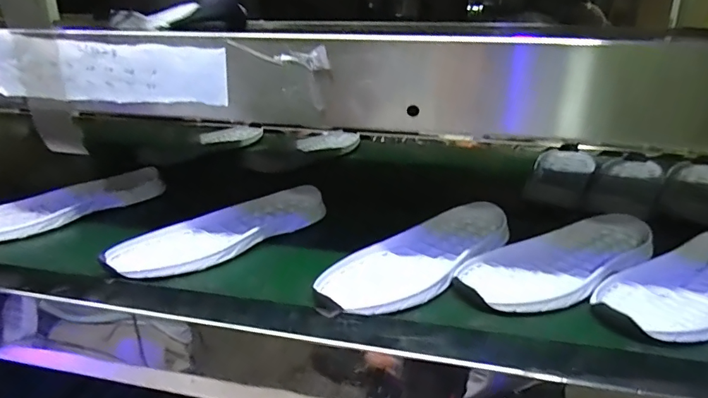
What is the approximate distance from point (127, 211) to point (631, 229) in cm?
66.7

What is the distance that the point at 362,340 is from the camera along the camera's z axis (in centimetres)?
39.2

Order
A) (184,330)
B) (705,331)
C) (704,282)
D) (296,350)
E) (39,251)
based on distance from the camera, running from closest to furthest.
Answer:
(705,331)
(704,282)
(39,251)
(184,330)
(296,350)

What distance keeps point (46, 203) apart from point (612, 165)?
90.0 centimetres

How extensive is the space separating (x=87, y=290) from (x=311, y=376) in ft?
2.996

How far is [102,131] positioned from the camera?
124.1 cm

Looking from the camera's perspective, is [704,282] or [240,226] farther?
[240,226]

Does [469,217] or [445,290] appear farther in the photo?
[469,217]

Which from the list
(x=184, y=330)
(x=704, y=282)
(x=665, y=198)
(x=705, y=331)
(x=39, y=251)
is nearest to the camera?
(x=705, y=331)

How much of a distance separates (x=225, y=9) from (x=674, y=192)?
659 mm

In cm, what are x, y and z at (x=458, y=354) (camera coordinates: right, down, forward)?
(8.2, 12.2, 37.3)

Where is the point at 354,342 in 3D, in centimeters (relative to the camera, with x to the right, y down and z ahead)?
(0.1, 11.7, 38.8)

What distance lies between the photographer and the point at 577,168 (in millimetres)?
862

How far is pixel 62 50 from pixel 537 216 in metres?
0.694

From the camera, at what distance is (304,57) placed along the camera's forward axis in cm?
42.3

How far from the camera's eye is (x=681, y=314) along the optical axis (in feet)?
1.416

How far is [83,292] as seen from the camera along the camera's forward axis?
1.467 feet

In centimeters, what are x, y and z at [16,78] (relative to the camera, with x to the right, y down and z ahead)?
(-36.0, -12.9, 51.9)

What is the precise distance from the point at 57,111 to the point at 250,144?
0.496 metres

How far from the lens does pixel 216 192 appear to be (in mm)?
902

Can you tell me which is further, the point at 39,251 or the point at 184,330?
the point at 184,330

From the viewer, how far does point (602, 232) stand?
580mm

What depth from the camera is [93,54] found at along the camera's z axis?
18.56 inches
